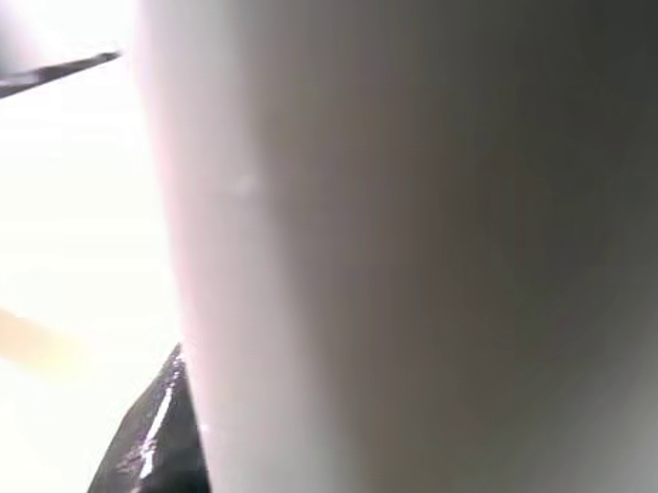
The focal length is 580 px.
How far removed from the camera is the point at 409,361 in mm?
56

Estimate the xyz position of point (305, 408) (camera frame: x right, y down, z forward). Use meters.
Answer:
(-0.002, 0.017, 0.061)

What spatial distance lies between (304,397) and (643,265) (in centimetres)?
3.5

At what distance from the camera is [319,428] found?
62 millimetres

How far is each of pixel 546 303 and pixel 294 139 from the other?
0.03 m

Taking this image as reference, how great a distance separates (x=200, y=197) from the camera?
4.6 cm

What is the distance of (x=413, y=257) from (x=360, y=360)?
0.041 feet

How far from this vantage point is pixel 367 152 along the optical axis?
0.159ft

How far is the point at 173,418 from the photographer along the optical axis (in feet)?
0.22

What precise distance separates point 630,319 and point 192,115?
4.3 cm

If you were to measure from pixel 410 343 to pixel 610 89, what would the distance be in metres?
0.03

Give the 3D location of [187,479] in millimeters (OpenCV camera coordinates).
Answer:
(-16, 26, 63)

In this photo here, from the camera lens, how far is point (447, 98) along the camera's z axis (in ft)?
0.15

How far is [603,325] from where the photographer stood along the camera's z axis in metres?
0.05

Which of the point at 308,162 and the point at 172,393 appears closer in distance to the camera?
the point at 308,162

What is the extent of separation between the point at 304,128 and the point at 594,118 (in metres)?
0.02

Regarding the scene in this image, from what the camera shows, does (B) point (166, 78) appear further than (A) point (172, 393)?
No

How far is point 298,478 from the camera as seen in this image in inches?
2.56

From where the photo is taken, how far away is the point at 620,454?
6.0 centimetres

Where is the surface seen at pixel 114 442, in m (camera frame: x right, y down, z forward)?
(-0.024, 0.022, 0.064)
